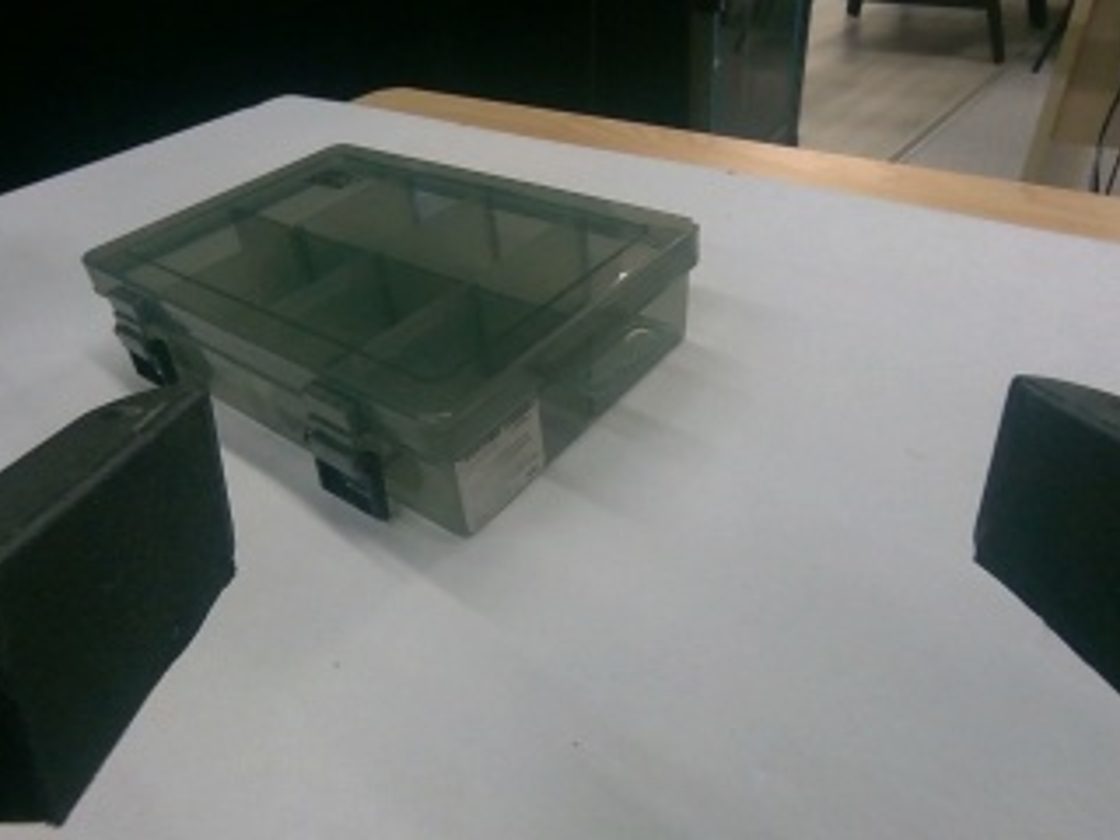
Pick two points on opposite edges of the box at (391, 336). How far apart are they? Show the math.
Real span ≈ 20.4 cm
Edge pixels: (89, 271), (626, 387)
Span in pixels = √((626 - 89)² + (387 - 271)²) = 549 px
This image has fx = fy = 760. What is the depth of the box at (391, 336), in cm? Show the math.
Distance = focal length · real span / span in pixels = 760 · 20.4 / 549 = 28.2 cm
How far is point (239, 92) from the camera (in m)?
1.034
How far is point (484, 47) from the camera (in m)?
1.327
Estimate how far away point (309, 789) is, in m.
0.166
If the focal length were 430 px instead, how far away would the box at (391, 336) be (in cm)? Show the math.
Distance = focal length · real span / span in pixels = 430 · 20.4 / 549 = 16.0 cm
